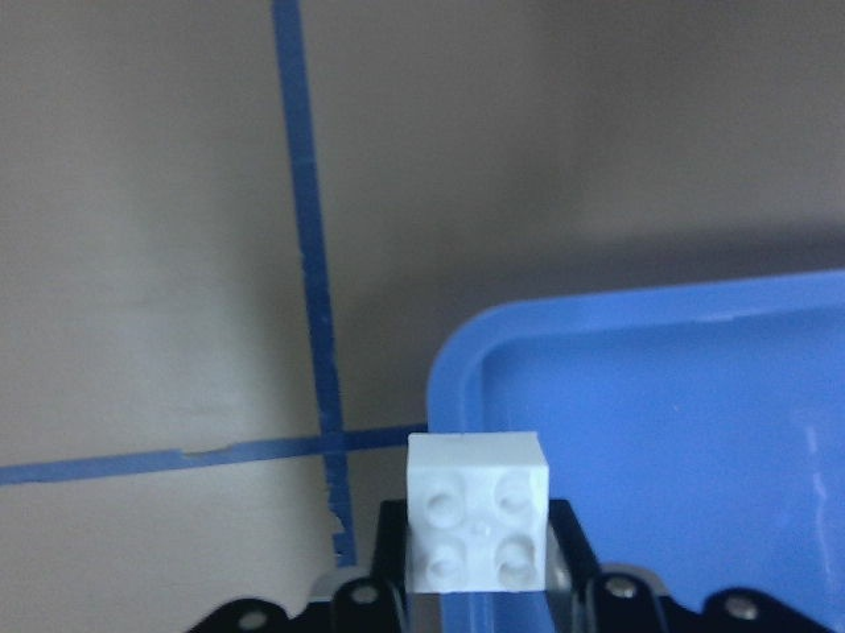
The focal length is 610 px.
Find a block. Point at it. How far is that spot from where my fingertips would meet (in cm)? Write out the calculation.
Where the fingertips would meet: pixel (473, 538), depth ≈ 16.0 cm
Block: pixel (477, 484), depth ≈ 13.9 cm
Forward = object depth - fingertip depth = 13.9 - 16.0 = -2.1 cm
Right of the fingertips ≈ -0.1 cm
Down from the fingertips ≈ -2.0 cm
Total distance = √(forward² + right² + down²) = √((-2.1)² + (-0.1)² + (-2.0)²) = 2.9 cm
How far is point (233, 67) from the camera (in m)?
0.22
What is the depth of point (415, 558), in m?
0.14
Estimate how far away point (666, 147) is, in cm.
23.1
